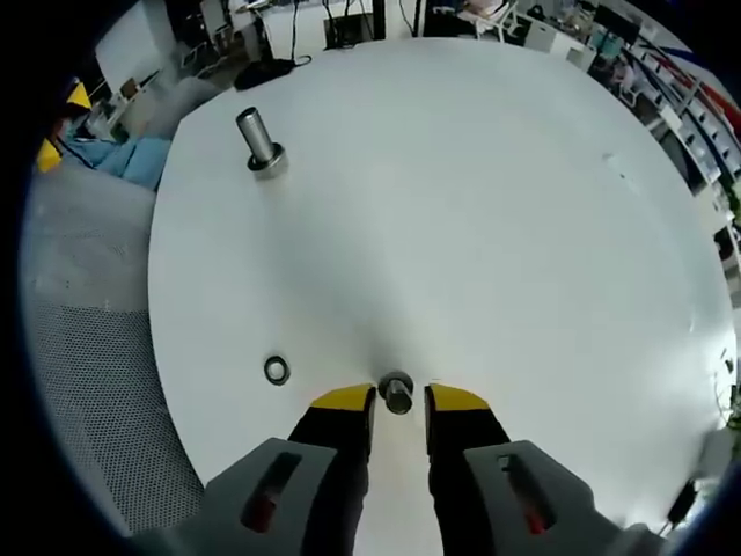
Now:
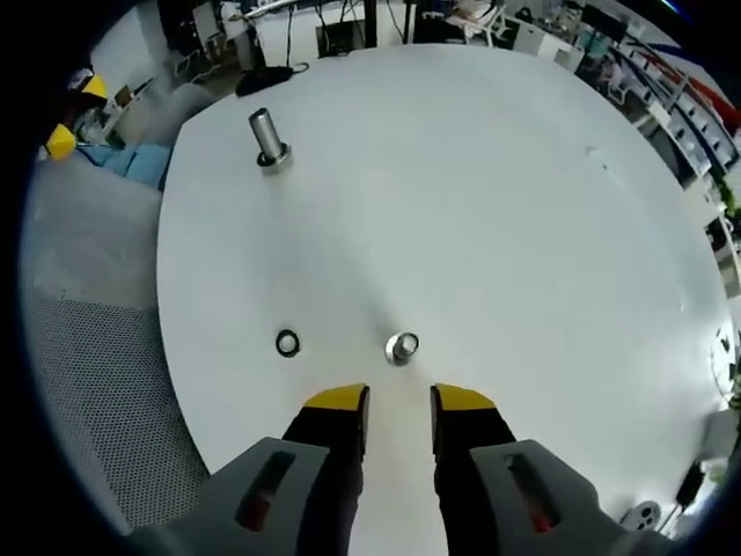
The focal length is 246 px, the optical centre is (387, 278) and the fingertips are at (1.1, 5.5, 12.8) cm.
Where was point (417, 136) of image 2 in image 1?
[425, 136]
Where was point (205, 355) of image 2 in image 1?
[194, 370]
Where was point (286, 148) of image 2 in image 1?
[279, 150]
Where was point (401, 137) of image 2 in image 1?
[407, 137]
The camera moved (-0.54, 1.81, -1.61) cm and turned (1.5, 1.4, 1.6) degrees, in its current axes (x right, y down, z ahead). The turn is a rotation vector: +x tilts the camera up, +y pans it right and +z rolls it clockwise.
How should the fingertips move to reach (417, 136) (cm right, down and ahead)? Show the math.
Same point in image 1: (425, 136)
Lens distortion: too large to triangulate
Depth by eye ≈ 22.3 cm
Right of the camera ≈ 3.1 cm
Down from the camera ≈ -14.8 cm
Offset = (right, down, depth) − fingertips = (3.1, -14.8, 22.3) − (1.1, 5.5, 12.8) = (2.0, -20.3, 9.5) cm
Between the fingers? no
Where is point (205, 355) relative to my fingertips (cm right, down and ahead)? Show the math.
Same point in image 1: (194, 370)
Lens distortion: too large to triangulate
Depth by eye ≈ 14.5 cm
Right of the camera ≈ -14.2 cm
Down from the camera ≈ 6.0 cm
Offset = (right, down, depth) − fingertips = (-14.2, 6.0, 14.5) − (1.1, 5.5, 12.8) = (-15.3, 0.5, 1.7) cm
Between the fingers? no
